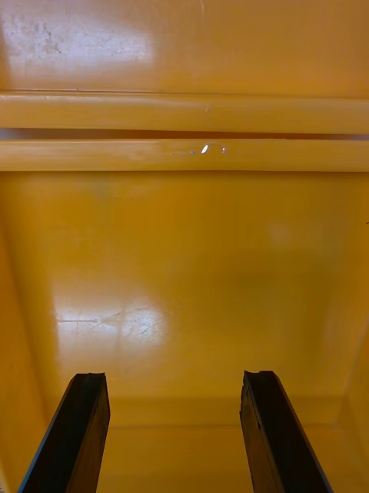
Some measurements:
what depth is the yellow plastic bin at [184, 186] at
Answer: 0.213 m.
